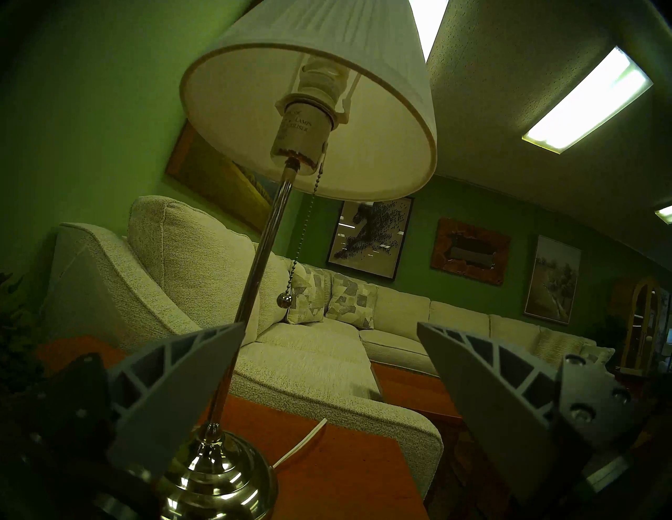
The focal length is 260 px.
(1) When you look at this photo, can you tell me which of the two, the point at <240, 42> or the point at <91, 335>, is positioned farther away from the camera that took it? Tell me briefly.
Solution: The point at <91, 335> is farther.
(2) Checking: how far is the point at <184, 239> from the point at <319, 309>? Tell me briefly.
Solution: The distance is about 146.5 cm.
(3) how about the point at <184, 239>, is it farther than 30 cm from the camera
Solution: Yes
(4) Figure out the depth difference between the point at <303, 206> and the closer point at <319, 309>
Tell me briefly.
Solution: 90.0 cm.
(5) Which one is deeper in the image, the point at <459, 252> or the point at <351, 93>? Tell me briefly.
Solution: The point at <459, 252> is more distant.
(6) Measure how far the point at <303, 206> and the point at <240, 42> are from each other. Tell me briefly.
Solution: The distance is about 282.2 cm.
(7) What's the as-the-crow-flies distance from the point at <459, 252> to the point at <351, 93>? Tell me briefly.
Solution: approx 298.9 cm
